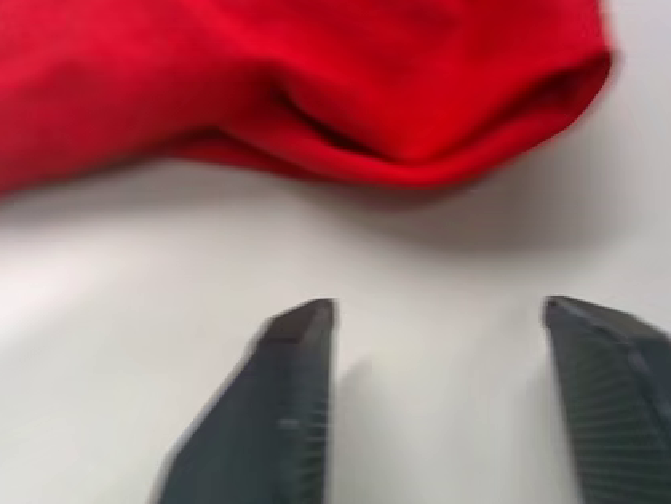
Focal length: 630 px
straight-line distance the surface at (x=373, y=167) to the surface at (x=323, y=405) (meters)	0.049
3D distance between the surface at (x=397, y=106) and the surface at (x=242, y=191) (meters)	0.045
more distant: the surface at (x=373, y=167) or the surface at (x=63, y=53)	surface at (x=63, y=53)
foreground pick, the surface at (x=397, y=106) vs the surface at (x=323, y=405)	surface at (x=323, y=405)
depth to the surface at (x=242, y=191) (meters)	0.145
